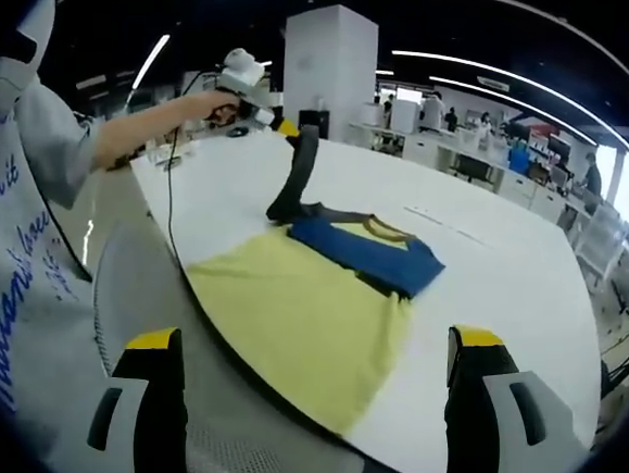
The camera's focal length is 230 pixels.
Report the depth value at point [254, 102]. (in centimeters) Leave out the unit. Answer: 32.7
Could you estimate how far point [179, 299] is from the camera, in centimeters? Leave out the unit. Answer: 33.0
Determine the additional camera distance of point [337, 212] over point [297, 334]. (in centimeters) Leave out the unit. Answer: 29.9
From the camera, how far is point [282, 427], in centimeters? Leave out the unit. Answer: 18.7
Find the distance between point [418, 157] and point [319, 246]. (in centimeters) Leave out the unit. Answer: 228.4
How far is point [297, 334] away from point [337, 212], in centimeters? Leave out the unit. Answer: 36.8
